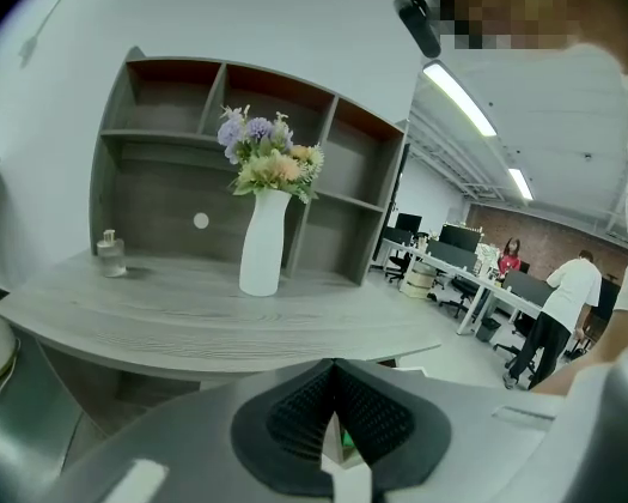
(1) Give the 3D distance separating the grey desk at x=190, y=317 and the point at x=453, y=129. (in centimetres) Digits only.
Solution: 357.4
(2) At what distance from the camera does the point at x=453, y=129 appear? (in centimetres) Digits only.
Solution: 206.8
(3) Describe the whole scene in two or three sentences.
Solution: A grey wood-grain desk with built-in shelves stands against a pale wall, holding a white vase of flowers and a small clear bottle. To the right is an open office with rows of desks, monitors and chairs, where a person in red and a person in a white top can be seen. A dark gripper reaches in from the bottom of the view.
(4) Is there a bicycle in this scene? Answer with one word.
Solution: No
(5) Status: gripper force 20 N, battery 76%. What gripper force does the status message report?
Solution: The reported gripper force is 20 N.
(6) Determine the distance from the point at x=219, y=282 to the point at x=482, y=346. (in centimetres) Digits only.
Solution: 258.2
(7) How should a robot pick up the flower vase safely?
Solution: Grip the white body gently but firmly and keep it upright so that it doesn't tip or crush the flowers.
